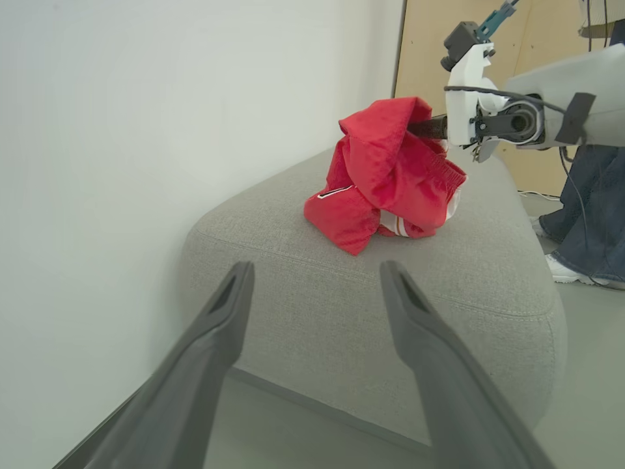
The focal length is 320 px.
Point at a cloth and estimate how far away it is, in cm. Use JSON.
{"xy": [388, 194], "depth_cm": 37.2}
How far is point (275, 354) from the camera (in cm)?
44.1
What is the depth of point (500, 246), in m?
0.413
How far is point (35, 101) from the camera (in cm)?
30.6
